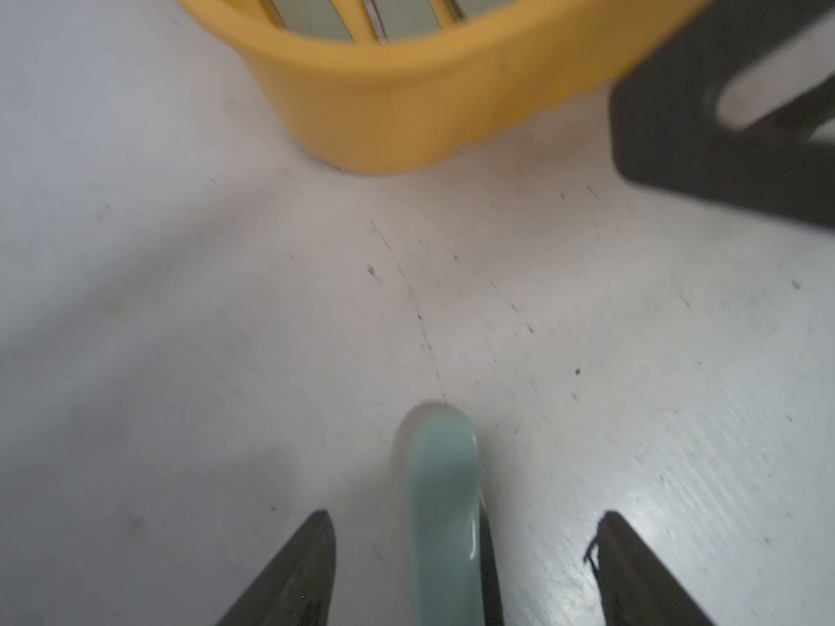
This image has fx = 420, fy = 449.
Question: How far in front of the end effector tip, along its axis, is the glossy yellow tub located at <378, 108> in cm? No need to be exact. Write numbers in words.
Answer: Five centimetres

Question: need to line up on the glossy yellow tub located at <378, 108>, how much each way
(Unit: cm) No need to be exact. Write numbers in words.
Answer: Two centimetres left, eight centimetres up

